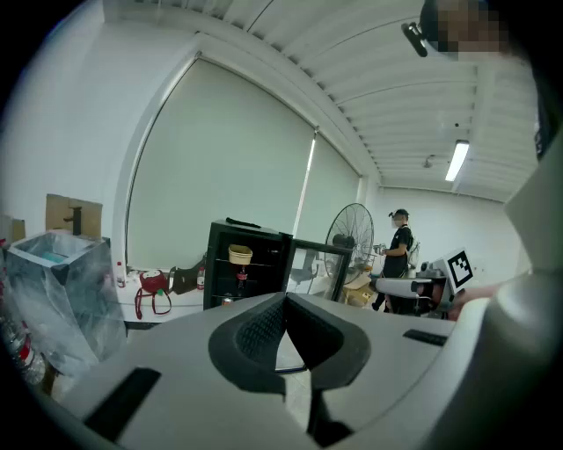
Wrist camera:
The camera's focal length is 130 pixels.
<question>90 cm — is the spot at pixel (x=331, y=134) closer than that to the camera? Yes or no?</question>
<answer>no</answer>
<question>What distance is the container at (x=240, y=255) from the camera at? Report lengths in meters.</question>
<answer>0.599 m</answer>
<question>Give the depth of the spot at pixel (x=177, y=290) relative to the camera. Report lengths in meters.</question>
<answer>0.830 m</answer>
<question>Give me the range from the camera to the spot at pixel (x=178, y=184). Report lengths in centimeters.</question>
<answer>90.4 cm</answer>
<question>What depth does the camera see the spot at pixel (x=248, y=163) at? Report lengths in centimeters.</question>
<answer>123.6 cm</answer>
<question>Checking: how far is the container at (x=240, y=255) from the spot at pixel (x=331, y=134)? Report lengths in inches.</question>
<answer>86.8 in</answer>
